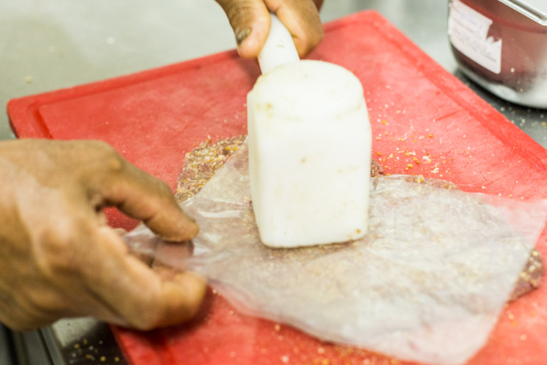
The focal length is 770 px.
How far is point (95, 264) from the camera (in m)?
0.446
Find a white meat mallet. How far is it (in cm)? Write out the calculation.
Position in the image: (306, 148)
Opposite edges: (274, 15), (318, 244)
Size in pixels = sqrt((318 - 274)^2 + (244 - 15)^2) = 233 px
Actual size ≈ 15.0 cm
Depth = focal length * actual size / size in pixels = 770 * 15.0 / 233 = 49.6 cm
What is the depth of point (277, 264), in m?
0.520
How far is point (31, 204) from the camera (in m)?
0.448
